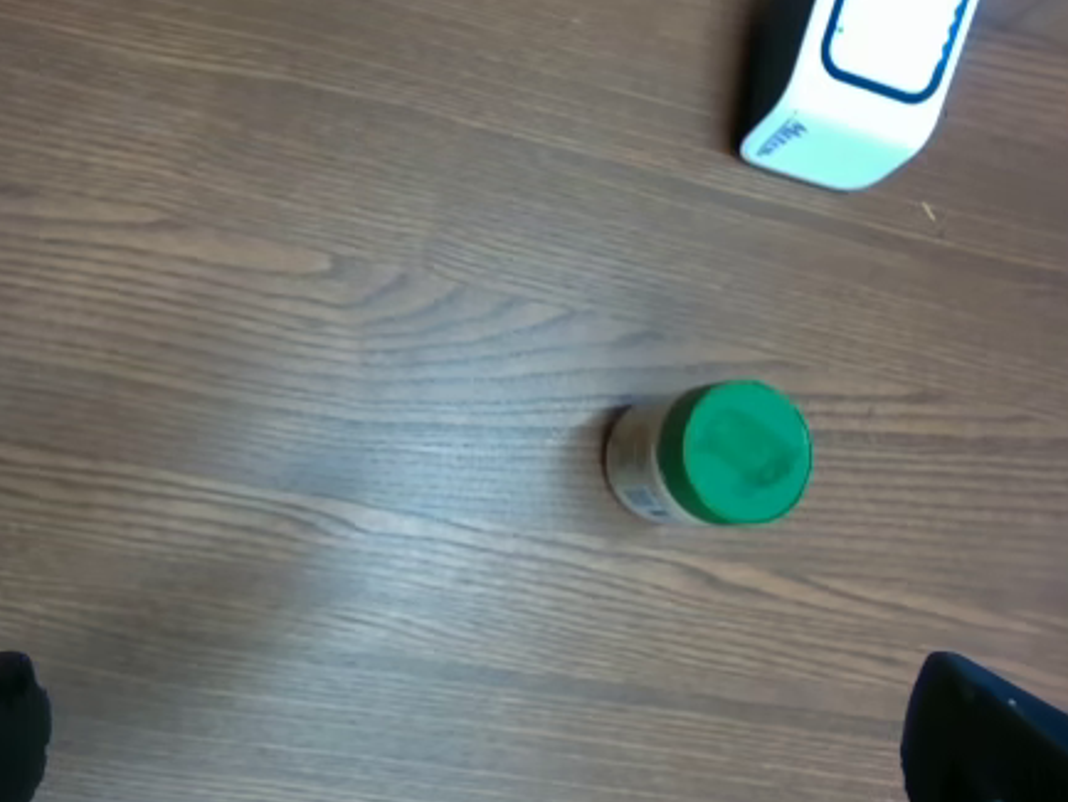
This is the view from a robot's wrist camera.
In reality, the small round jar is 59 mm wide.
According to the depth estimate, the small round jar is 353 mm from the camera.
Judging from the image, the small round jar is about 97 mm long.
